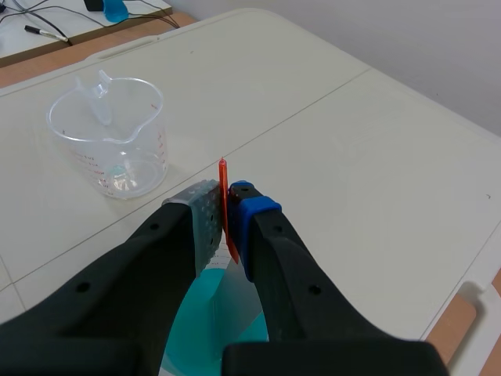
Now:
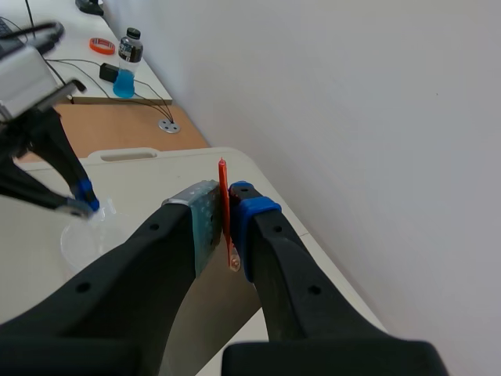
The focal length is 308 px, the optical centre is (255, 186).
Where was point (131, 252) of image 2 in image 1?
on the gripper
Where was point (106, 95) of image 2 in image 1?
[101, 25]
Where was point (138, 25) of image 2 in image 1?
out of view
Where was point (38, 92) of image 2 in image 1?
out of view
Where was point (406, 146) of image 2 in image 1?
out of view
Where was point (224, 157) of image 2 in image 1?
[240, 19]
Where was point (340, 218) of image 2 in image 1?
[409, 47]
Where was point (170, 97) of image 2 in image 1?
[168, 5]
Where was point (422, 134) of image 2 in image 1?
out of view
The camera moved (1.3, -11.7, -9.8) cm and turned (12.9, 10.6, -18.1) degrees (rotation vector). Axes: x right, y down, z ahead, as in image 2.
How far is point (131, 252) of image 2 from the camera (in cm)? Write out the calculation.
Match in image 1: it moves with the camera, so can't triangulate
Estimated depth: about 7.5 cm
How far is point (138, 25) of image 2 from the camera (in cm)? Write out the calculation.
Match in image 1: out of view, so can't triangulate
Estimated depth: about 125.6 cm
